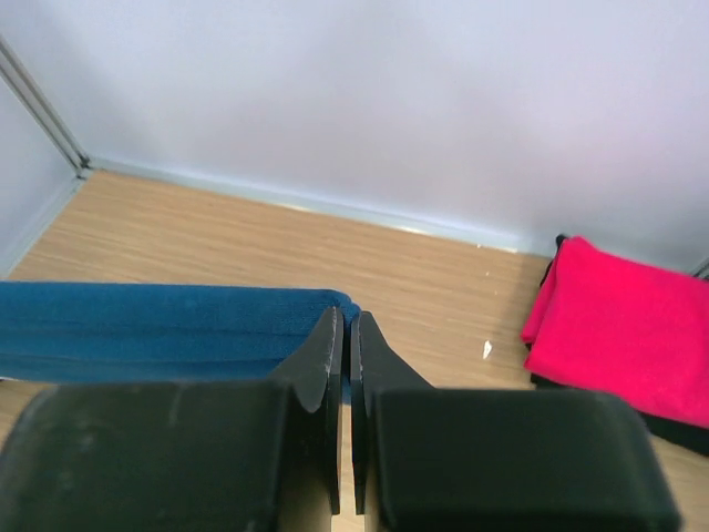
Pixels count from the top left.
1. Tell me how far it is between point (409, 116) and point (461, 49). (in centimetres) Just the number.
12.1
2. Is point (653, 31) in front of point (147, 216), as seen from the camera? Reply YES or NO.
YES
3. Work out how far point (69, 147) is from the camera's viewpoint. (in centimetres) Just the number.
86.9
4. Tell me which of point (409, 116) and point (461, 49) is more distant from the lens.
point (409, 116)
5. Order point (484, 336) and point (168, 467) by distance to the camera: which is closest?
point (168, 467)
6. How far does point (69, 147) sit from point (653, 31)? (in centimetres) Just the number.
98.5
